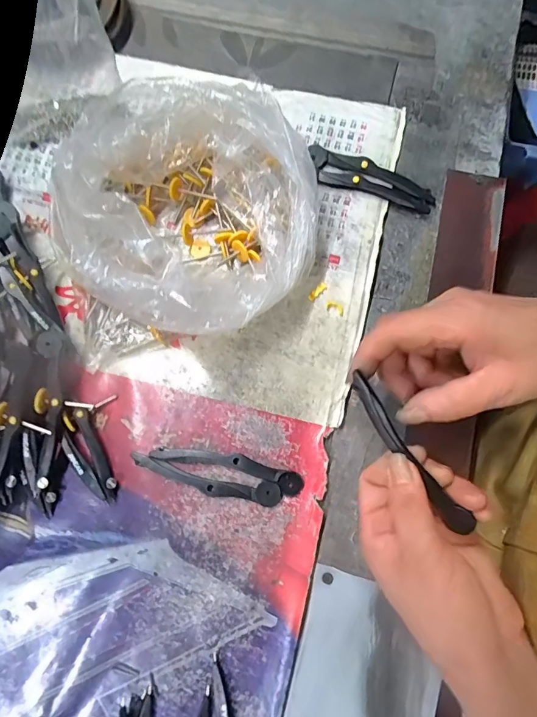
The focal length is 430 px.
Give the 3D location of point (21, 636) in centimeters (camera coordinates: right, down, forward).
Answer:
(-17.2, 19.3, 29.6)

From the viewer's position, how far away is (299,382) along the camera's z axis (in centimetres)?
32.9

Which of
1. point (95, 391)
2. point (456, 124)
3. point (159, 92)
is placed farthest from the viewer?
point (456, 124)

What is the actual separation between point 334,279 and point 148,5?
0.308m

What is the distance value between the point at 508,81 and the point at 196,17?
283 mm

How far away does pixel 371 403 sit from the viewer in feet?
0.846

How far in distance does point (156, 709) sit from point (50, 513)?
15.2cm

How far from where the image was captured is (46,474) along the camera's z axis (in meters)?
0.309

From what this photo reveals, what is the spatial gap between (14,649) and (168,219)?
0.336 metres

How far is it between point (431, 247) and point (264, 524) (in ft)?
0.829

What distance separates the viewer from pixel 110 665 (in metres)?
0.294

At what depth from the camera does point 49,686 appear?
291 millimetres

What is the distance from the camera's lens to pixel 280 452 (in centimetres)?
31.9

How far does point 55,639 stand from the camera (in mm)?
297

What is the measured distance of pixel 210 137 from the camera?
31.0cm

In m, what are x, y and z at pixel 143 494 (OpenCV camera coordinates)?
(-0.091, 0.100, 0.313)

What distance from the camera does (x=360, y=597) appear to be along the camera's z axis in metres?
0.292

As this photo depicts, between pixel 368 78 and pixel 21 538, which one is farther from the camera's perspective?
pixel 368 78

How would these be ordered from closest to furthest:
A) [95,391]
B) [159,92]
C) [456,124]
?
[159,92], [95,391], [456,124]

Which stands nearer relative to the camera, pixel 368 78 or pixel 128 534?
pixel 128 534

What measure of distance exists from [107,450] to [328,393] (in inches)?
6.76

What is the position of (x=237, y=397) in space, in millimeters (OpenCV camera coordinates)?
(-24, 30, 327)

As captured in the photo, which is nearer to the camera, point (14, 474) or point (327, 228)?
point (14, 474)
